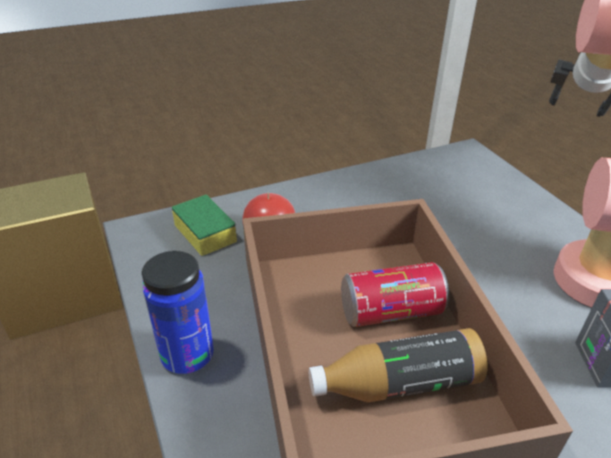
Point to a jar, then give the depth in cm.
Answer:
(178,310), 55.9 cm

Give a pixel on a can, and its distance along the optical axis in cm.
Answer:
[394, 293], 64.8 cm

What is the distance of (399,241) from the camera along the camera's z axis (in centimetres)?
81.0

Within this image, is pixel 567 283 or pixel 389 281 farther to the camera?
pixel 567 283

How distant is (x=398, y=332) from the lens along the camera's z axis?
2.213ft

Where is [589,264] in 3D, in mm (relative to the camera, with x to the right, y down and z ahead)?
(377, 47, 715)

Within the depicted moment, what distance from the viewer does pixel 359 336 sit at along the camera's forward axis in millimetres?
668

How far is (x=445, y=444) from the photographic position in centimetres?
55.3

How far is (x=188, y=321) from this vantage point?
57.3 cm

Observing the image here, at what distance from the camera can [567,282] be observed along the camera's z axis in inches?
28.54

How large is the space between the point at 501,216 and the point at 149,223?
1.845 ft

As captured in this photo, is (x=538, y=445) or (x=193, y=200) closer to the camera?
(x=538, y=445)

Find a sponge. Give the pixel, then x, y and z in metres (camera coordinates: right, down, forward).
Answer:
(204,224), at (-0.147, -0.006, 0.792)

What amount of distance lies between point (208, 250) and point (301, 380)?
0.264 metres

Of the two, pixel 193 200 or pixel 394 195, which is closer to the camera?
pixel 193 200

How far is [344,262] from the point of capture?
0.779m

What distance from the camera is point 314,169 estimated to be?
2.713 meters

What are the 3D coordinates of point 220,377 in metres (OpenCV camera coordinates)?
(-0.098, 0.171, 0.622)

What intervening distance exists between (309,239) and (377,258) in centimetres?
10.4

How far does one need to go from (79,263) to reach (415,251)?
1319mm

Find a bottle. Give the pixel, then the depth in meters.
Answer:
(404, 367), 0.564 meters
